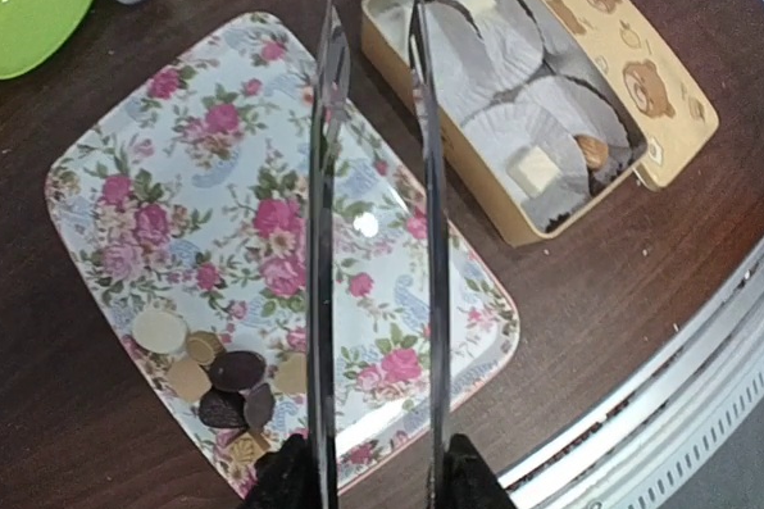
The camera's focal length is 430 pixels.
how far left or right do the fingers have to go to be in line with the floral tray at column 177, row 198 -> My estimate is 5 inches left.
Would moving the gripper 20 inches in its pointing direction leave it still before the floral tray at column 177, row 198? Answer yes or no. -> No.
